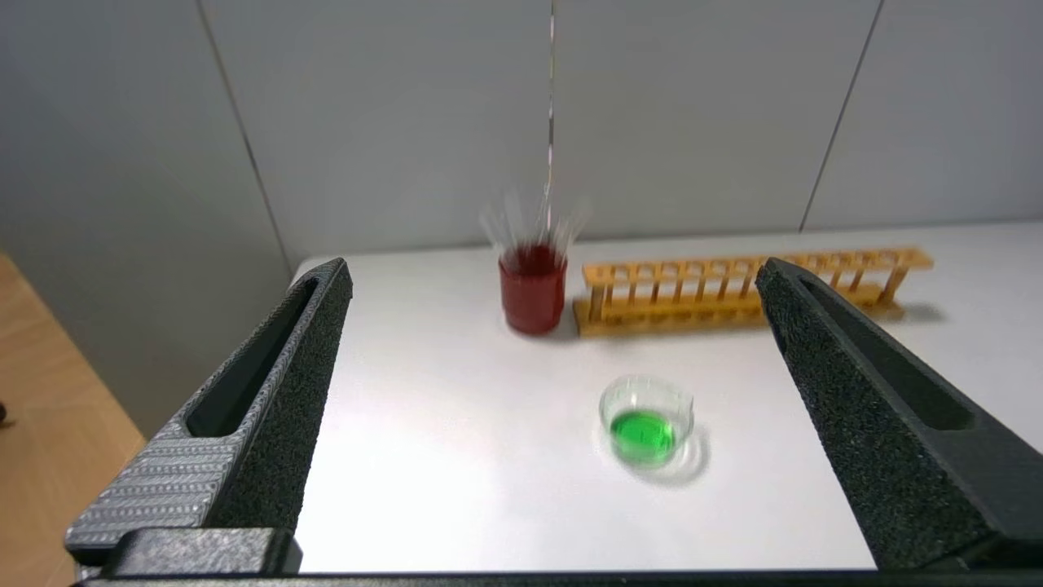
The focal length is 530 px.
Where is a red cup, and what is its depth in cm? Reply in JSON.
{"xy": [534, 263], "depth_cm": 64.6}
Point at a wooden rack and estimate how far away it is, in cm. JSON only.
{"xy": [689, 294], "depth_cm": 66.4}
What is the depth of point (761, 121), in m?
0.71
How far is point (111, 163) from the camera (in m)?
0.70
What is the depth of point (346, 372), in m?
0.59
